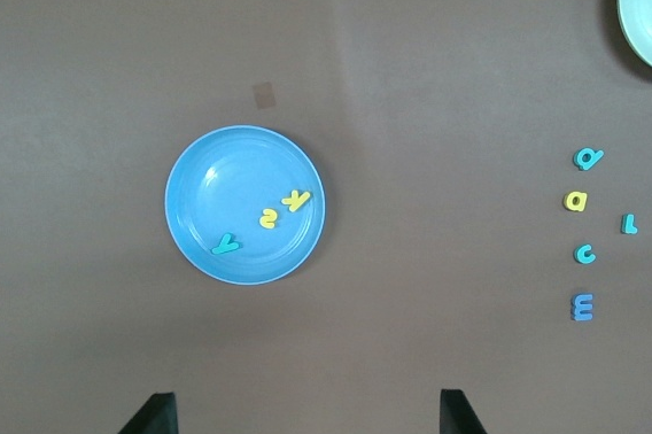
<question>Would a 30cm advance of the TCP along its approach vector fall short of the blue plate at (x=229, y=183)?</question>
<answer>Yes.</answer>
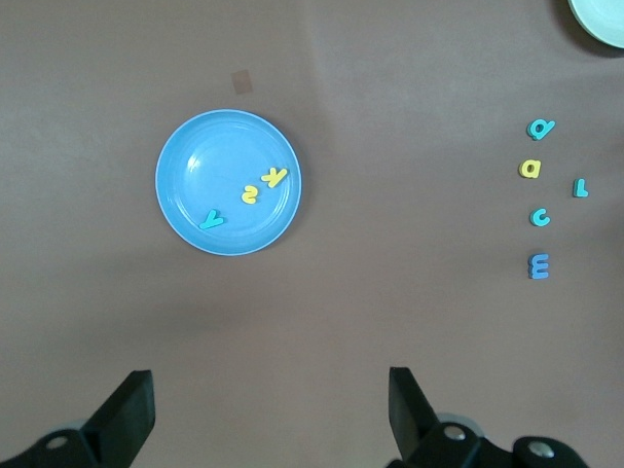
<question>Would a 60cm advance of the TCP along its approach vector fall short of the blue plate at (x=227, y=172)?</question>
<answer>No.</answer>
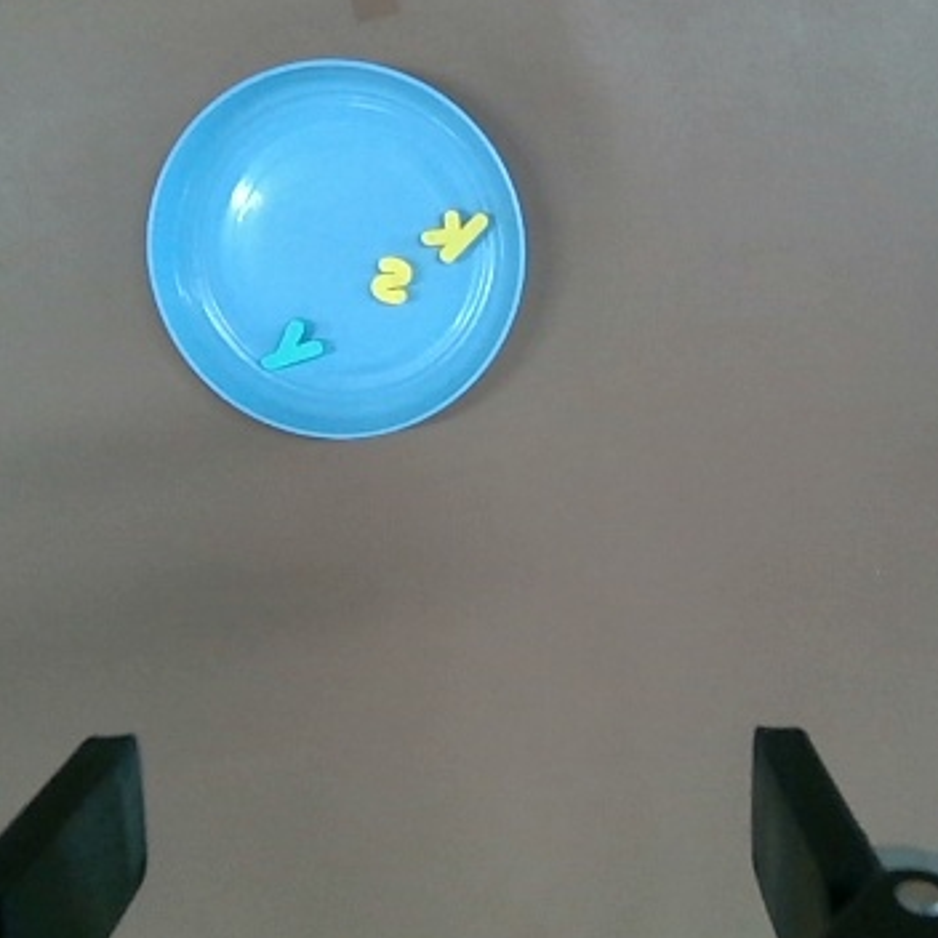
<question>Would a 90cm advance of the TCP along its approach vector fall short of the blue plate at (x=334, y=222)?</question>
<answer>No.</answer>
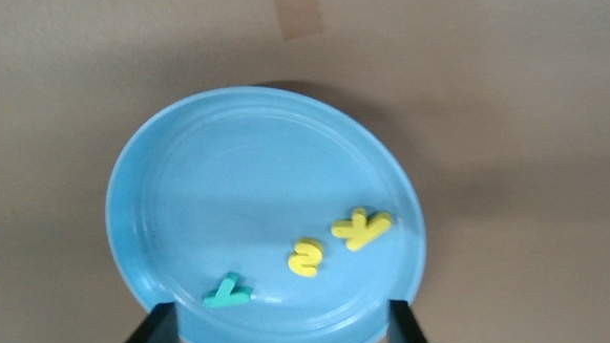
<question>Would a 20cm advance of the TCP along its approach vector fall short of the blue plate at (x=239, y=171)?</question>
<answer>No.</answer>
